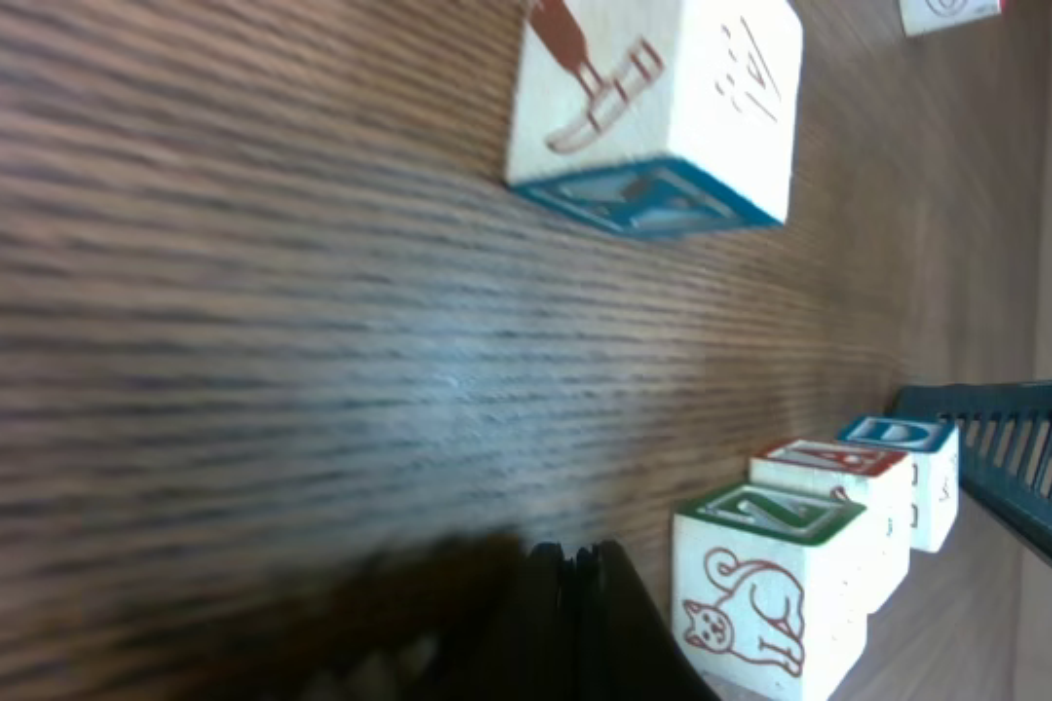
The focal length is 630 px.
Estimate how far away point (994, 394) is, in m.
0.219
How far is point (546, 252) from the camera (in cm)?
9.7
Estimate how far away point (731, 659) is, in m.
0.116
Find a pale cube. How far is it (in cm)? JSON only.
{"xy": [655, 90], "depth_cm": 7.2}
